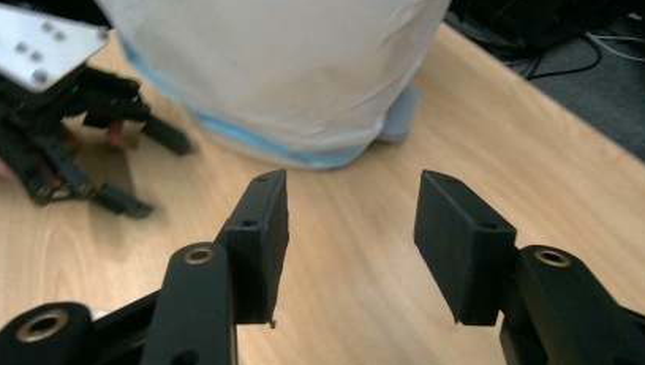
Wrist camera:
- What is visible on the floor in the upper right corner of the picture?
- Cables
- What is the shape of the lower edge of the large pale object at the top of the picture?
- Its lower edge is curved and rounded.
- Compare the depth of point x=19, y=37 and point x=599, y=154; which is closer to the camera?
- point x=19, y=37
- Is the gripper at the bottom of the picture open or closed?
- It is open.
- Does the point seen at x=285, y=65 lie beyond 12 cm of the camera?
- yes
